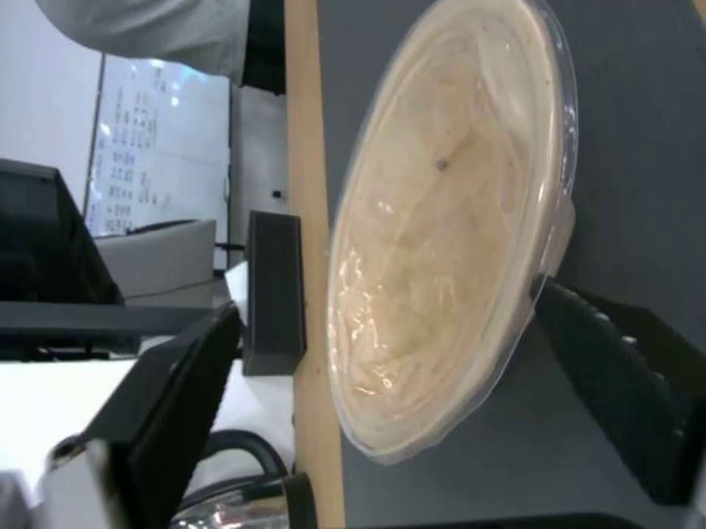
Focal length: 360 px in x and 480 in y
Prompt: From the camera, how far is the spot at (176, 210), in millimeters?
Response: 2650mm

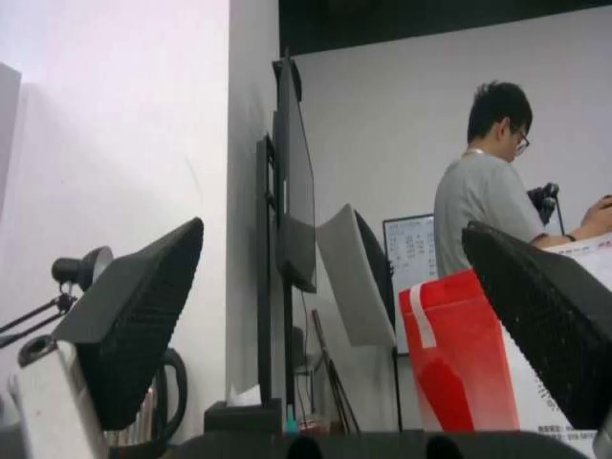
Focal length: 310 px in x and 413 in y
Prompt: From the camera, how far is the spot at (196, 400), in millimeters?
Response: 987mm

